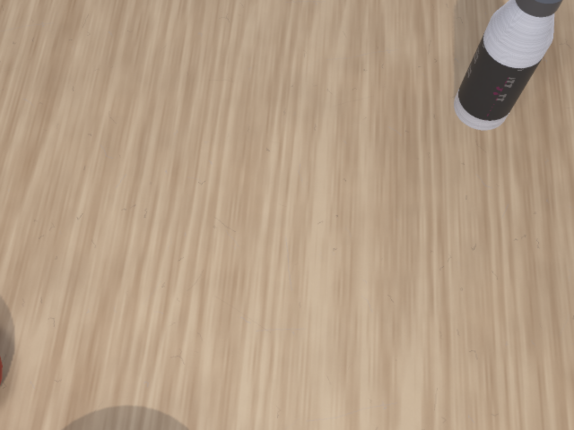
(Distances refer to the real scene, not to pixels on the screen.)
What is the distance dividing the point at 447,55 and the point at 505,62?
4.56 inches

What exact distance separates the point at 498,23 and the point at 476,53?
40mm

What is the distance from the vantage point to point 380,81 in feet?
1.909

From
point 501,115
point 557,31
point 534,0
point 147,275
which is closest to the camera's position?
point 534,0

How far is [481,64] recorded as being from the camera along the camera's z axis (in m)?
0.506

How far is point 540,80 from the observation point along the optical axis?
588mm

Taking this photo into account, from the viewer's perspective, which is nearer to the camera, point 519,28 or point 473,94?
point 519,28

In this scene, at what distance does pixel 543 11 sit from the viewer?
444mm

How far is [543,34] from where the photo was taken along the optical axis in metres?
0.464

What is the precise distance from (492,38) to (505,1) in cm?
16.9

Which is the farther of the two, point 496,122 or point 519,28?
point 496,122

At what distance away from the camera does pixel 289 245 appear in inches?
20.37

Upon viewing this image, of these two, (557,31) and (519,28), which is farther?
(557,31)

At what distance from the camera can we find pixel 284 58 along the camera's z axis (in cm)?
58.9

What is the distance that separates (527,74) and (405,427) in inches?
10.59

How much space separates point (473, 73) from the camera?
0.521 meters

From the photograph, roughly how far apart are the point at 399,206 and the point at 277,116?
126 mm

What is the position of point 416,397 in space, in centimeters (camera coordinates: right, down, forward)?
(9.0, 12.7, 47.4)

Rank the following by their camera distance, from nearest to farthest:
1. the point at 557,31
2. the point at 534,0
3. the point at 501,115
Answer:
the point at 534,0 < the point at 501,115 < the point at 557,31

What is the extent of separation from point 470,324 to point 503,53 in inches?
7.73

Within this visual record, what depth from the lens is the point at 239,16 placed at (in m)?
0.606

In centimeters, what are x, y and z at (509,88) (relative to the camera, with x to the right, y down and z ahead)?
(16.7, -9.5, 51.0)

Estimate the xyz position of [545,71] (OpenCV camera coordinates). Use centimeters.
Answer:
(22.6, -12.5, 59.2)
